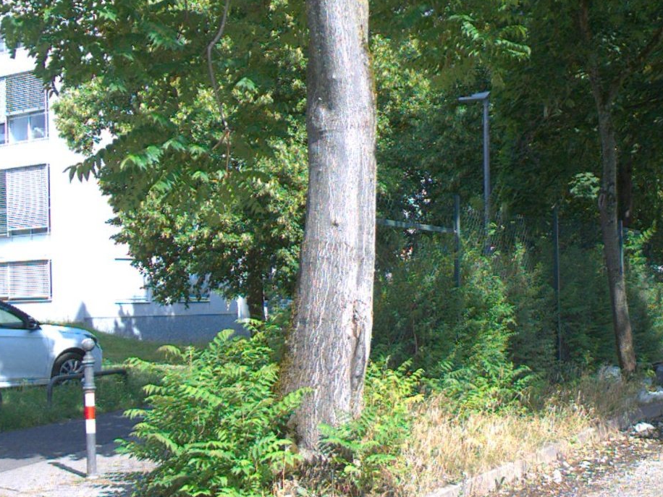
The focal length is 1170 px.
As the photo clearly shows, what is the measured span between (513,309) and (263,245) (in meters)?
11.4

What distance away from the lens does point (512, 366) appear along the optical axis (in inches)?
485

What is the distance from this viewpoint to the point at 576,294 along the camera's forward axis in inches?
572

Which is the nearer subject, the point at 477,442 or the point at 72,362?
the point at 477,442

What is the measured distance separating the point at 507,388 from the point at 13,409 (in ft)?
19.1

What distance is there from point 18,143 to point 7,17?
109 ft

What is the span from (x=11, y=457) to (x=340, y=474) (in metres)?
4.03

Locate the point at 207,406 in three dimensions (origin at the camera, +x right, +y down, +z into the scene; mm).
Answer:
(-881, 1068, 8297)

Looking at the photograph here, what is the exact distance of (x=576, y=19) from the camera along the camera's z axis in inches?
523

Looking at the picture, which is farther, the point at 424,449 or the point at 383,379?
the point at 383,379

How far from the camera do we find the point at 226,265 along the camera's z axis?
23754 millimetres

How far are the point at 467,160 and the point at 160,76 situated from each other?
14.0 meters

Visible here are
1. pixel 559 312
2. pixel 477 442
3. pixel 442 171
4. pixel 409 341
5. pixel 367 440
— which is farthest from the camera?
pixel 442 171

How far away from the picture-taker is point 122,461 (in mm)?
10140

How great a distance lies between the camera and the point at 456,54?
33.5 feet

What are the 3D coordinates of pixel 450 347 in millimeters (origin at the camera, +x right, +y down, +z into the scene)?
(1106, 879, 10781)

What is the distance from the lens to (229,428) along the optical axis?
782 cm

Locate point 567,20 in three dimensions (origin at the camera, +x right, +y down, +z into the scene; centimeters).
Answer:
(275, -253, 1364)

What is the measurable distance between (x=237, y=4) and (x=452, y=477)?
4379 mm

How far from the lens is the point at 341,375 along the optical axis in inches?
314

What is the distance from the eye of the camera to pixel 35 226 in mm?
40599

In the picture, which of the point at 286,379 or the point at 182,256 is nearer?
the point at 286,379

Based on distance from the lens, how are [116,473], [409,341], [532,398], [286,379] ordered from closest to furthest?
[286,379]
[116,473]
[409,341]
[532,398]
